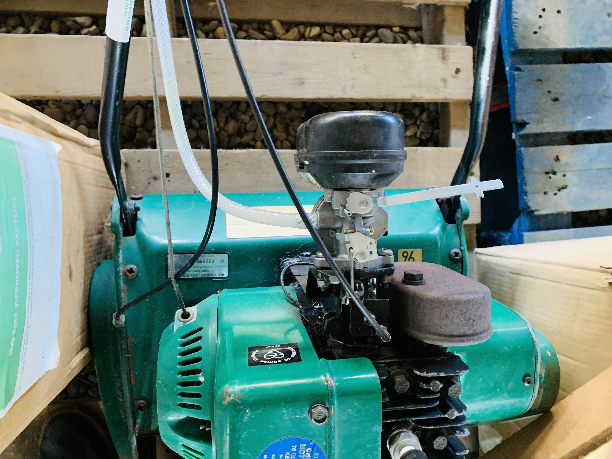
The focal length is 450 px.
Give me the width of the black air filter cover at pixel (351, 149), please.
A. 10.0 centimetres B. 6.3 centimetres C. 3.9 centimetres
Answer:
A
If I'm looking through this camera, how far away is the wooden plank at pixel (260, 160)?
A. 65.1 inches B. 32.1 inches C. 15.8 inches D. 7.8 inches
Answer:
B
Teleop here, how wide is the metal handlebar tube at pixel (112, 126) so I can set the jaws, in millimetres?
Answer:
22 millimetres
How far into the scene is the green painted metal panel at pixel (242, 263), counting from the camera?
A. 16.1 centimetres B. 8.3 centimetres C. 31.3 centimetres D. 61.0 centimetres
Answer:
D
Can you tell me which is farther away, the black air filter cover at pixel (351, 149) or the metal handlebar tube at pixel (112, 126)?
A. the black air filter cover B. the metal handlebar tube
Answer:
B
